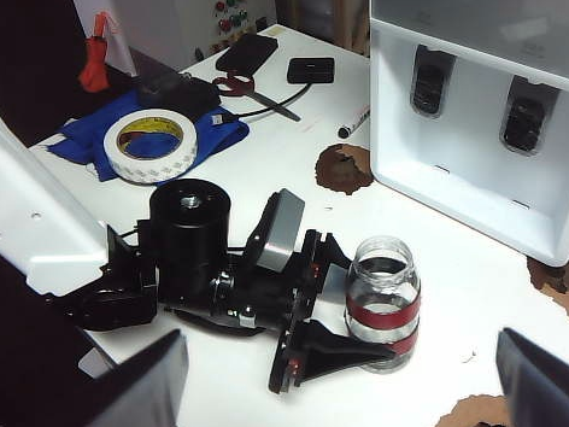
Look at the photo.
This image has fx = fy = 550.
The distance between the lens and pixel (66, 54) is 270 cm.
The z-distance from the camera to pixel (45, 48) is 276 cm.
The camera is separated from pixel (28, 164) by 40 cm.
Between pixel (298, 140) and pixel (199, 228), the one closer to the camera is pixel (199, 228).
The range from the camera to pixel (352, 133) is 76 cm.
